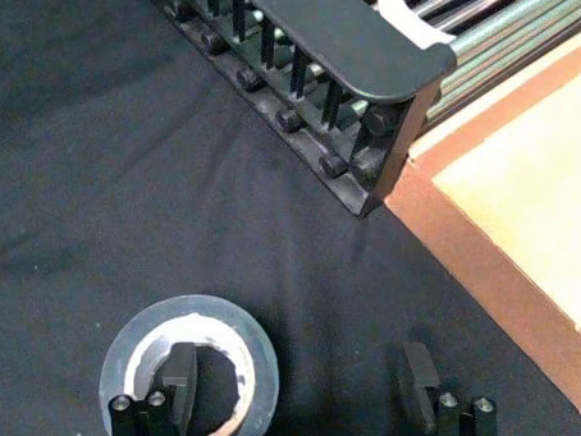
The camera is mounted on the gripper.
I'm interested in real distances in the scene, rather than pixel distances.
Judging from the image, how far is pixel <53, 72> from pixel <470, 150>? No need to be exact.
Roughly 217 mm in a straight line.
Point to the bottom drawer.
I don't see any bottom drawer in this image.
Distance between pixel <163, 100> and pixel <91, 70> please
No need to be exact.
About 44 mm, straight-line.
